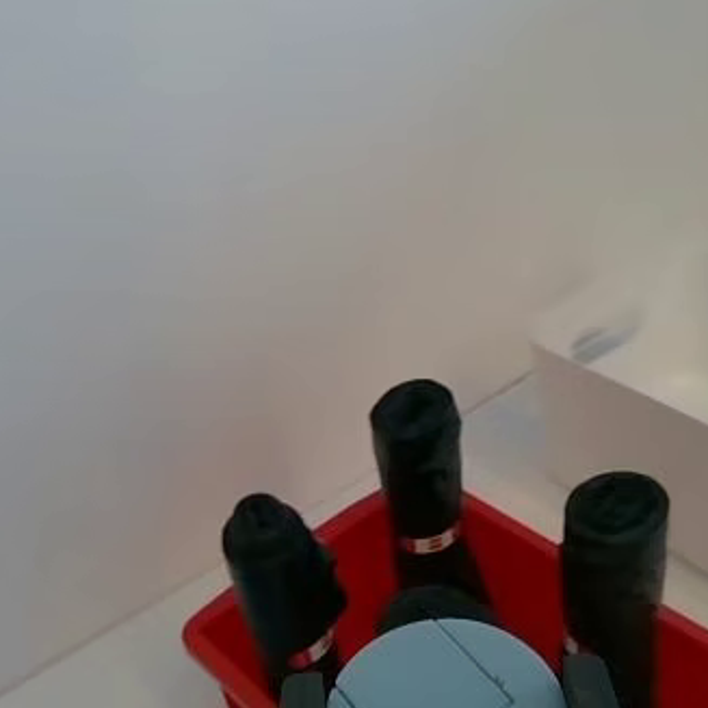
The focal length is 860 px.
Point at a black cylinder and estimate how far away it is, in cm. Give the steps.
Location: (615, 512)
Edges: (562, 599), (658, 605)
Apparent span = sqrt((658 - 562)**2 + (605 - 599)**2) = 96 px
Actual span ~ 4.0 cm
Depth = focal length * actual span / apparent span = 860 * 4.0 / 96 = 35.8 cm
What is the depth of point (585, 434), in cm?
55.2
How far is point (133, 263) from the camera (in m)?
0.45
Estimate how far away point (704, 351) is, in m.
0.67
